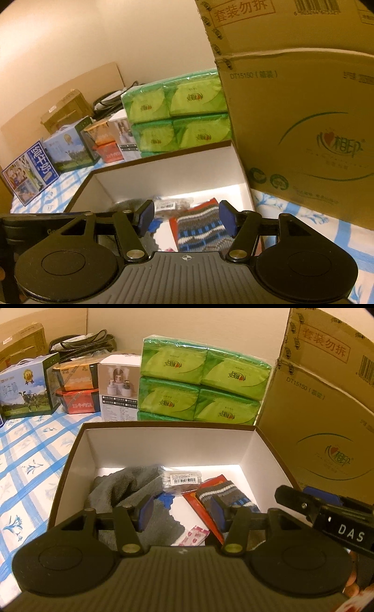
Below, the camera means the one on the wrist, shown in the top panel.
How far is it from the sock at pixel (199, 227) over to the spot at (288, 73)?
Roughly 27.3 cm in a straight line.

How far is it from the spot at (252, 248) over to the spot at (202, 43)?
Roughly 103.8 cm in a straight line.

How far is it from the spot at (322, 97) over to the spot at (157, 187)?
Roughly 36.8 cm in a straight line.

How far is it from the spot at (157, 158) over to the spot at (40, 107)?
Roughly 150.7 cm in a straight line.

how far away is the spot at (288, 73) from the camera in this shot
I'd estimate 17.3 cm.

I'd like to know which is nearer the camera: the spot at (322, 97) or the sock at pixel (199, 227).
The spot at (322, 97) is nearer the lens.

